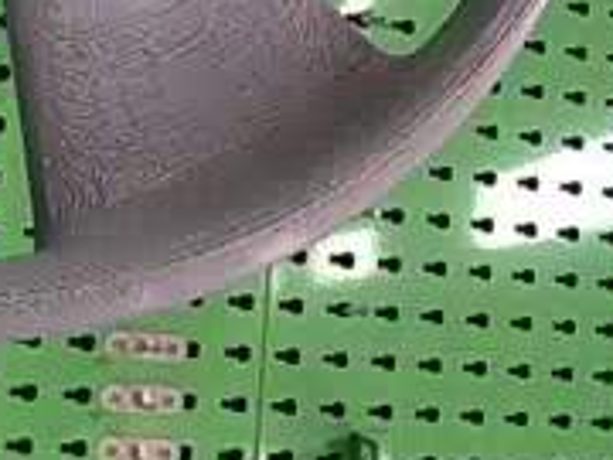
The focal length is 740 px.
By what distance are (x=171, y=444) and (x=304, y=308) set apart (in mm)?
181

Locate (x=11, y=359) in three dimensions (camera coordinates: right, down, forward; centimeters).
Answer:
(-26.8, 11.7, 63.9)

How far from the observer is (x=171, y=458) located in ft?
2.166

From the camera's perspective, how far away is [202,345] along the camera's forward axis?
2.238 ft

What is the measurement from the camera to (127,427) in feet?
2.149

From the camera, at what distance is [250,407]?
686mm

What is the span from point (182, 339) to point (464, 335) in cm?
28.3

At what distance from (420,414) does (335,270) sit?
168 millimetres

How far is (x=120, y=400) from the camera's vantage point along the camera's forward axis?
2.151 ft

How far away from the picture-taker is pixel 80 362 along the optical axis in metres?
0.653

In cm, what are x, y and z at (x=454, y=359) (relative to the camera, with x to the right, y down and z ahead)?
(14.6, 13.1, 74.2)

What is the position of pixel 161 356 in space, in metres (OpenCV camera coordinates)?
(-0.136, 0.118, 0.672)

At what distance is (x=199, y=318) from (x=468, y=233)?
286 mm

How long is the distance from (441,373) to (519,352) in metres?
0.087

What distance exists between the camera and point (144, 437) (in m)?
0.658

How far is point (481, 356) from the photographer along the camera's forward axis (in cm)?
74.9

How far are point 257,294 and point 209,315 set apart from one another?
0.163ft

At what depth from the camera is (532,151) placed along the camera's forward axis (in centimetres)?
79.2
